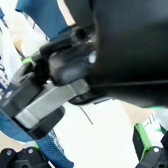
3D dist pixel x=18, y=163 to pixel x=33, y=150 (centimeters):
1.6
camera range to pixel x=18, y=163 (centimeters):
9.1
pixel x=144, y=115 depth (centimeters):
52.5
